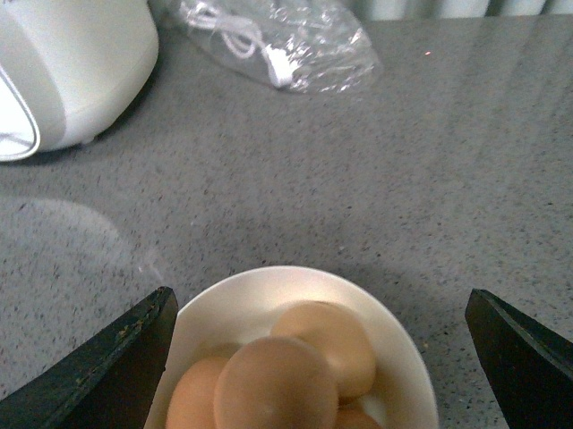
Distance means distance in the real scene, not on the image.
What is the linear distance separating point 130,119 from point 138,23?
8.5 cm

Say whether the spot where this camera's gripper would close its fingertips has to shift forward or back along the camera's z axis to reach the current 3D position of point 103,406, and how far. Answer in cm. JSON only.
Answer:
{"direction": "back", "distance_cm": 3.0}

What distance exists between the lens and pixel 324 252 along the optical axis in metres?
0.233

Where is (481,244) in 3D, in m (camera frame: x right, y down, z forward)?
(0.126, 0.016, 0.230)

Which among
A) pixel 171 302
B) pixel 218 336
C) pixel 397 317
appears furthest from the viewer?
pixel 397 317

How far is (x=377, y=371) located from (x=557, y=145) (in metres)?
0.254

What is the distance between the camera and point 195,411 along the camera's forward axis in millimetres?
140

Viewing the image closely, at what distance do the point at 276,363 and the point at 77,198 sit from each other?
242 mm

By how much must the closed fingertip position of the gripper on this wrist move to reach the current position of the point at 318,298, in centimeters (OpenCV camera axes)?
(0.7, 1.5, 6.8)

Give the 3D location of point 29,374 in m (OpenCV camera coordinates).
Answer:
(-0.142, 0.086, 0.195)

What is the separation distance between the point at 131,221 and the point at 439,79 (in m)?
0.316

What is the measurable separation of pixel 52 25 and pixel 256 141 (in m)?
0.162

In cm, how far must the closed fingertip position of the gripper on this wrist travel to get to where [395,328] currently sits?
6.6

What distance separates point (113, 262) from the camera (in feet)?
0.783

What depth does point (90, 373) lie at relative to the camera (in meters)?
0.067

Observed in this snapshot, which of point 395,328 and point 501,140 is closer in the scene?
point 395,328

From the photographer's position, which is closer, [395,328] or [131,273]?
[395,328]

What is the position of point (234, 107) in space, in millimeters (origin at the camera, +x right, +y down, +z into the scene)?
(-51, -108, 344)

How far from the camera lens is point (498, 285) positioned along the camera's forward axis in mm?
211

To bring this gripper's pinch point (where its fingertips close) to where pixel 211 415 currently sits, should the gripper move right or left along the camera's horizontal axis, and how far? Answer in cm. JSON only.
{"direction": "left", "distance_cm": 3.7}

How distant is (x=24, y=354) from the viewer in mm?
202

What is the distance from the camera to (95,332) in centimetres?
20.8

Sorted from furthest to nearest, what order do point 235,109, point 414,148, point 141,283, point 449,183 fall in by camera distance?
point 235,109 → point 414,148 → point 449,183 → point 141,283

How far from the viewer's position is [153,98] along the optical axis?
0.363m

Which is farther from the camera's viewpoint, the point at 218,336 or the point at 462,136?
the point at 462,136

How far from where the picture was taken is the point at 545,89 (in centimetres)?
33.4

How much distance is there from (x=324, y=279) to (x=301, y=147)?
16.2 centimetres
